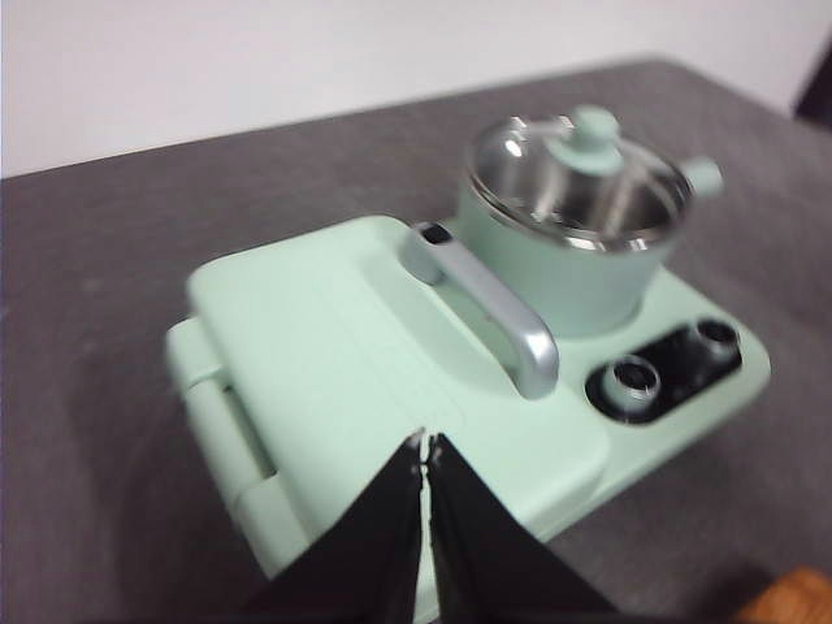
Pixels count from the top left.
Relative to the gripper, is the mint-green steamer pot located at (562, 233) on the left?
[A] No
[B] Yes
A
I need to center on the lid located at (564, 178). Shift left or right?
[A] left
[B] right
B
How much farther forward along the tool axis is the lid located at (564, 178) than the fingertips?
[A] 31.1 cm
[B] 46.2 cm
A
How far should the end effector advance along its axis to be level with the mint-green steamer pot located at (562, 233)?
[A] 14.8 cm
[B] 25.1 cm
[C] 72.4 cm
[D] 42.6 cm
B
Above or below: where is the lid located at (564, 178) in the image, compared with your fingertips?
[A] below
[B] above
B
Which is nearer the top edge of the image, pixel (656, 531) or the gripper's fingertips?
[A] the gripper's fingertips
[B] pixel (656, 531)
A
